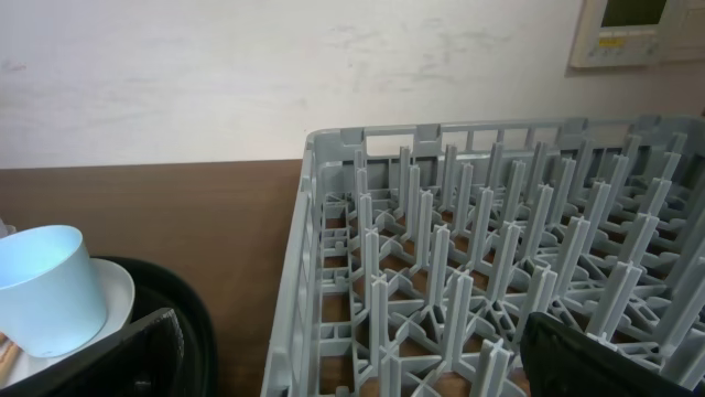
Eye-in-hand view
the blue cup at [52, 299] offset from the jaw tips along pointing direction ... 12.6 cm
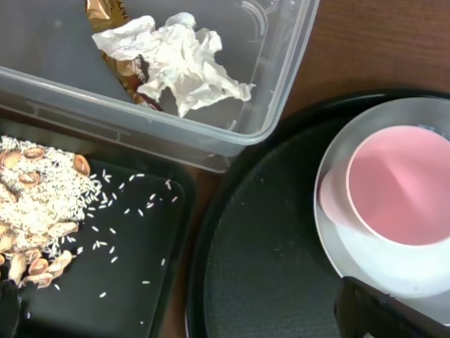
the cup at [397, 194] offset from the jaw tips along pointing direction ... 14.5 cm
